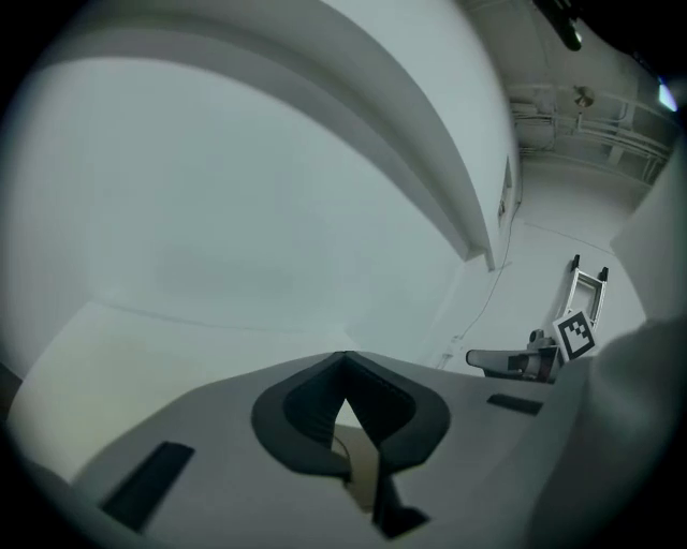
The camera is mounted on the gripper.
- point-to-point distance the surface at (403, 195)–the surface at (457, 143): 10 inches
- which nearer the surface at (463, 222) vs the surface at (403, 195): the surface at (403, 195)
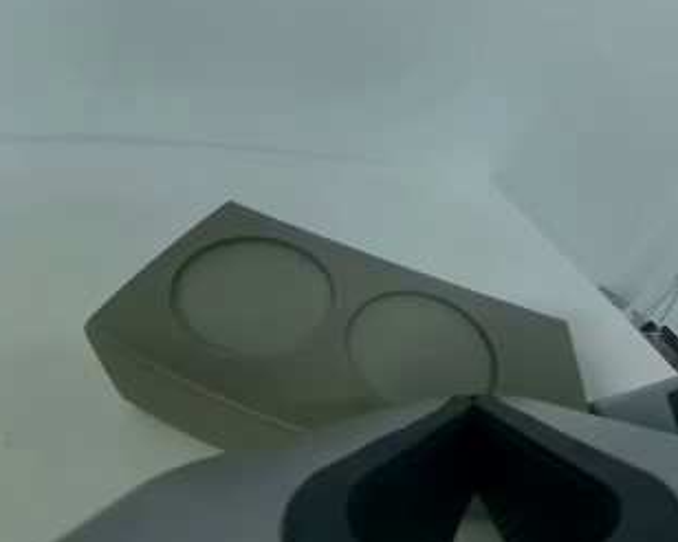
- point-to-point distance the surface at (289, 340)–the surface at (588, 439): 5 inches
- which nearer the surface at (373, 210) vs the surface at (588, 439): the surface at (588, 439)
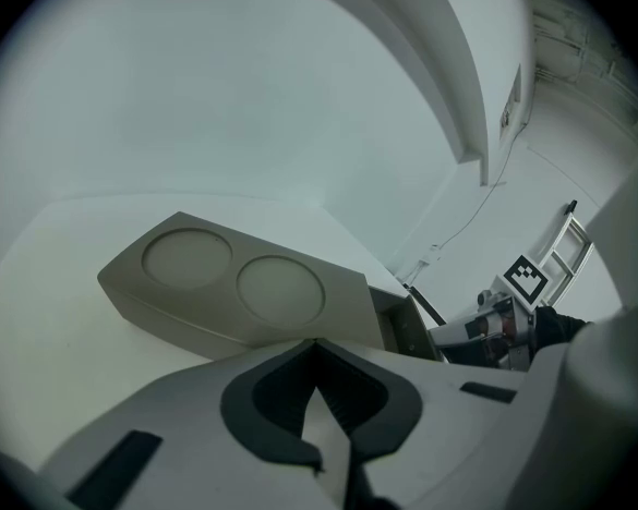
- point-to-point distance the surface at (421, 217)–the surface at (249, 202): 49 inches
- which nearer the surface at (302, 174) vs the surface at (249, 202): the surface at (249, 202)
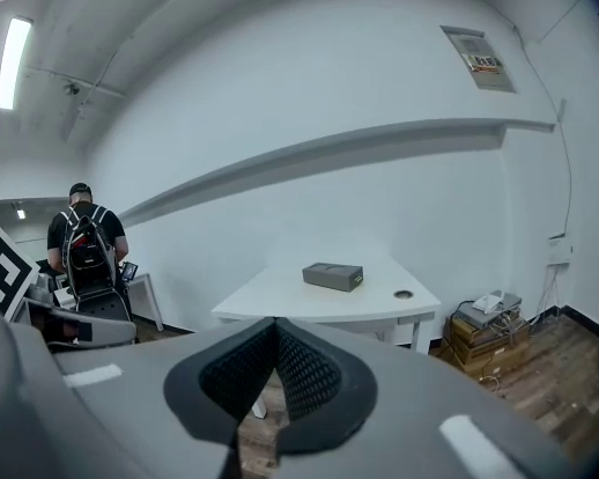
- point-to-point distance the surface at (238, 307)–the surface at (355, 214): 33 inches
- which nearer the surface at (428, 155) vs the surface at (164, 169): the surface at (428, 155)
